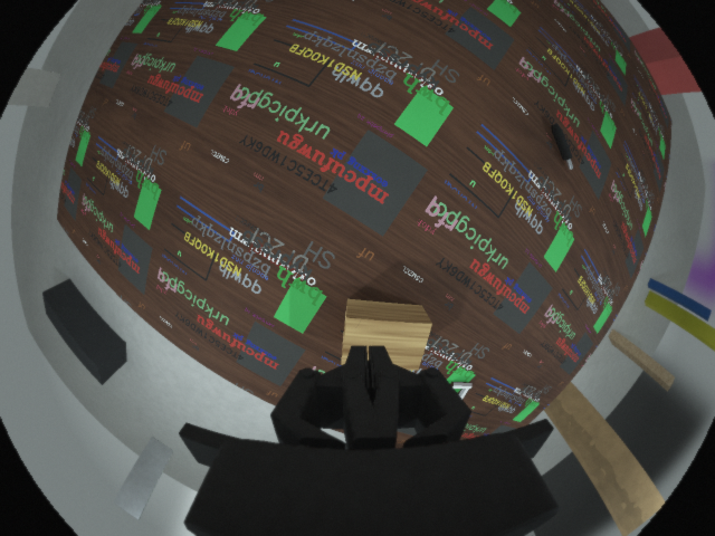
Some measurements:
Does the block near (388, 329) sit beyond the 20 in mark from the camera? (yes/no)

no

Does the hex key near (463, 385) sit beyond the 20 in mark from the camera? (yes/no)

no

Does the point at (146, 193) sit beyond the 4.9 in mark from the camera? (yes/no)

yes

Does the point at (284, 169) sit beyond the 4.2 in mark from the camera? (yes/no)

yes

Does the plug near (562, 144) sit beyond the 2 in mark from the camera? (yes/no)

yes

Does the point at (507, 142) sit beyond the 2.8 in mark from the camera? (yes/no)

yes

